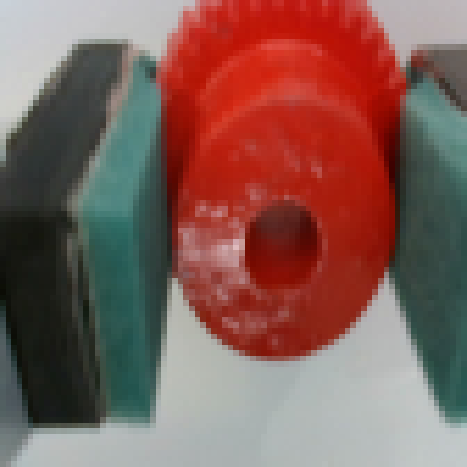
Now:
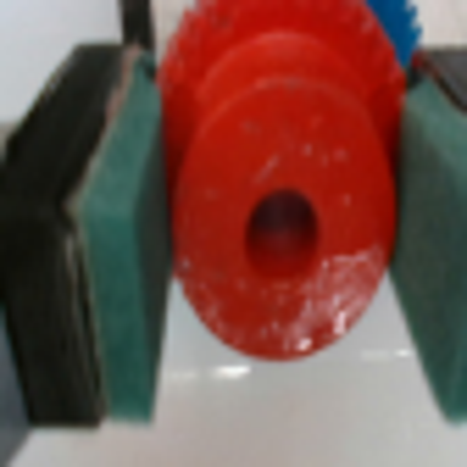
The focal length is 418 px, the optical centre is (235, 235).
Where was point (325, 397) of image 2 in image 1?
out of view
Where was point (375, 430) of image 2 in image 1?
out of view
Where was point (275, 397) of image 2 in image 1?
out of view
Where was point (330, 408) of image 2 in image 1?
out of view
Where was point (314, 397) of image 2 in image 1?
out of view
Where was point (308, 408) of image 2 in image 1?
out of view
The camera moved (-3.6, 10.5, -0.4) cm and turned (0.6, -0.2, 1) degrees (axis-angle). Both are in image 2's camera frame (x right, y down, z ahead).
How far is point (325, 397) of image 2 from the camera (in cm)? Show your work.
In image 1: out of view, so can't triangulate
Estimated depth ≈ 35.4 cm
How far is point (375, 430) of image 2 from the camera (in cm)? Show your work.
In image 1: out of view, so can't triangulate
Estimated depth ≈ 36.3 cm
